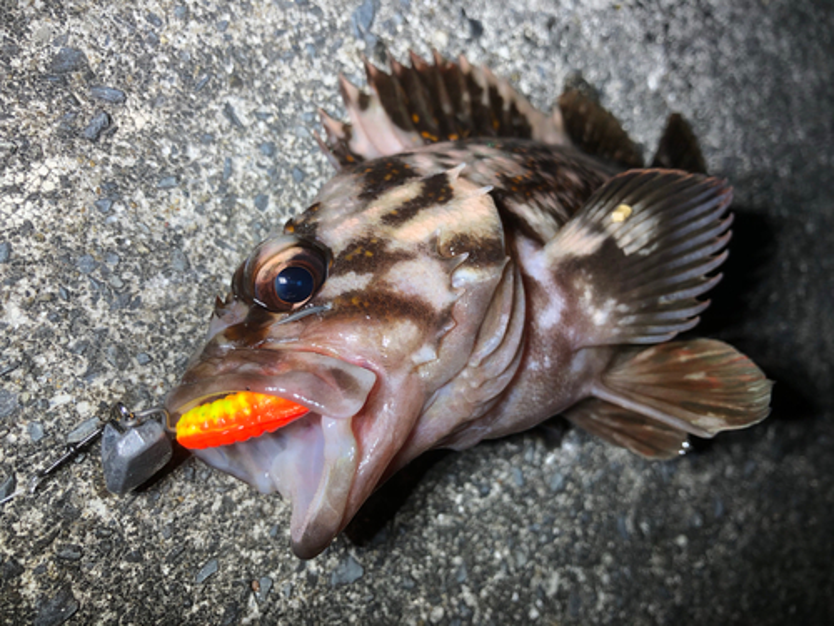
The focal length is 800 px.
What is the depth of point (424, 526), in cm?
20.9
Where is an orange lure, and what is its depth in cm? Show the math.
Location: (236, 419)
Edges: (177, 431), (306, 408)
Size in the image = sqrt((306 - 177)**2 + (431 - 408)**2) = 131 px
Real size ~ 2.3 cm
Distance = focal length * real size / size in the image = 800 * 2.3 / 131 = 14.0 cm
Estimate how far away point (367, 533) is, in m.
0.201
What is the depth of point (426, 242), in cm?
15.4
